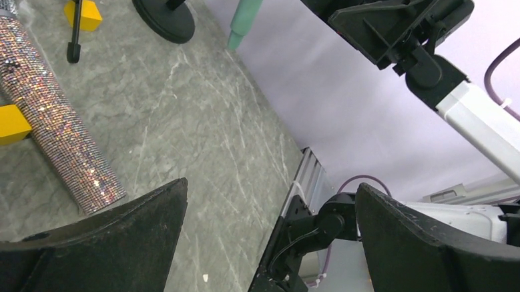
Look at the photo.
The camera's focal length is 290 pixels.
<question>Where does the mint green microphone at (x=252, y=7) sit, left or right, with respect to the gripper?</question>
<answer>left</answer>
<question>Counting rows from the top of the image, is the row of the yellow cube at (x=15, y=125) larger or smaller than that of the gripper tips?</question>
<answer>smaller</answer>
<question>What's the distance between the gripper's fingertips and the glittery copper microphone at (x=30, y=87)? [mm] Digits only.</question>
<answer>244</answer>
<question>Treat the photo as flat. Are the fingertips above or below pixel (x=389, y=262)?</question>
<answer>above</answer>
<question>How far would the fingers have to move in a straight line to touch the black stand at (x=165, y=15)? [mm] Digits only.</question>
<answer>437</answer>
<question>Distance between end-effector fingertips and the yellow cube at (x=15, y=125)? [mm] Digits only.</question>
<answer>238</answer>
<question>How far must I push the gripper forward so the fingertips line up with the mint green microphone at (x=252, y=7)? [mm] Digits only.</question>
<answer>384</answer>
